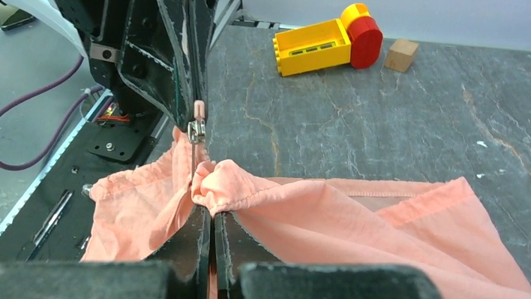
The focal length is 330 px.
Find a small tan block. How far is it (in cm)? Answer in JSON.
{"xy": [398, 60], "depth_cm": 44.5}
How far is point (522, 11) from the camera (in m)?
0.47
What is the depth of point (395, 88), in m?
0.44
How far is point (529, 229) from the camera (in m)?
0.31
